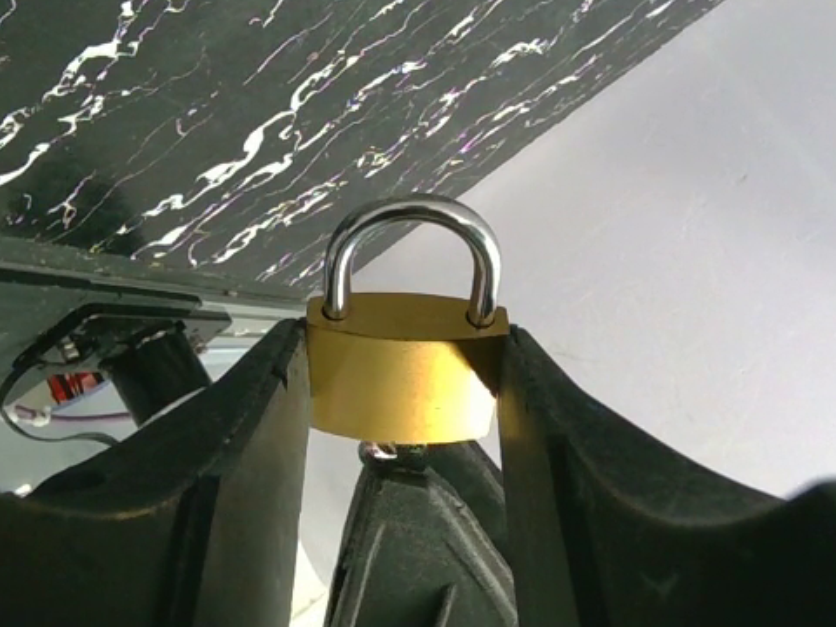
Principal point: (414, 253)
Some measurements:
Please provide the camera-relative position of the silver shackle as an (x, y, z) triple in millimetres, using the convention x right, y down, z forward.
1, -8, 132
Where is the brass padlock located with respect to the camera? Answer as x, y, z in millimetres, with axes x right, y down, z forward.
-3, 18, 137
